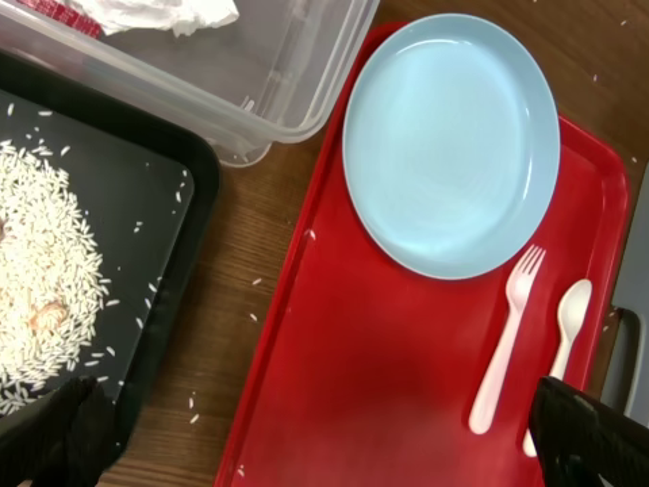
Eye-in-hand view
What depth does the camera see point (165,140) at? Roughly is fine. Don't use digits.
ten inches
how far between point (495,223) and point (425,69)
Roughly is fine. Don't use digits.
five inches
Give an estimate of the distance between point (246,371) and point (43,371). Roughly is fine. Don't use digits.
four inches
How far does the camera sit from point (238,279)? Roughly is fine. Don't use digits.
eleven inches
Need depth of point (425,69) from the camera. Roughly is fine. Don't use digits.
thirteen inches
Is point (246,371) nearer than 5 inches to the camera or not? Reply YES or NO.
NO
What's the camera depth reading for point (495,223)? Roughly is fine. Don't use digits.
fourteen inches
